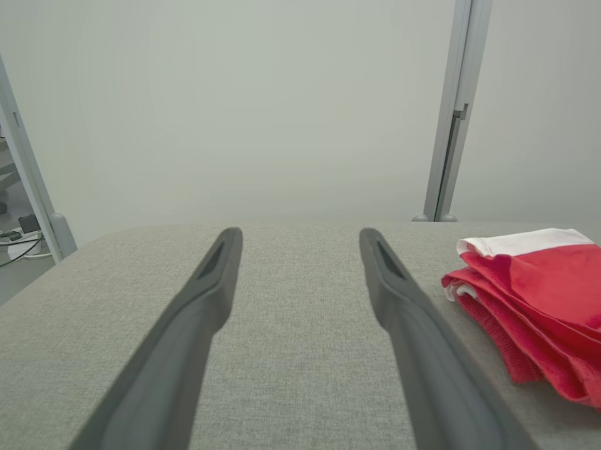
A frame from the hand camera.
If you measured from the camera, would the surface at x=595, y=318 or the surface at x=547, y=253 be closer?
surface at x=595, y=318
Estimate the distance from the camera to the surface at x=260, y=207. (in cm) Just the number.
79.2
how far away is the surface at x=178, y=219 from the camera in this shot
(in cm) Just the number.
82.8
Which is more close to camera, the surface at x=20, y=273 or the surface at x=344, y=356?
surface at x=344, y=356
